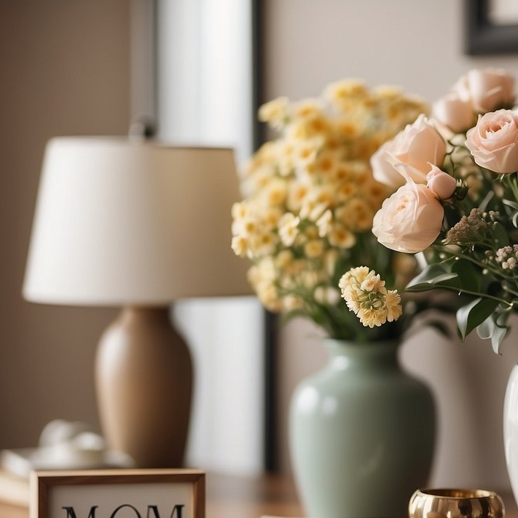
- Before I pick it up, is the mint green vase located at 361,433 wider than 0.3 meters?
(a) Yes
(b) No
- b
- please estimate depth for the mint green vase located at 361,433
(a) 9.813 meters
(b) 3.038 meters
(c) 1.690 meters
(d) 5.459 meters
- c
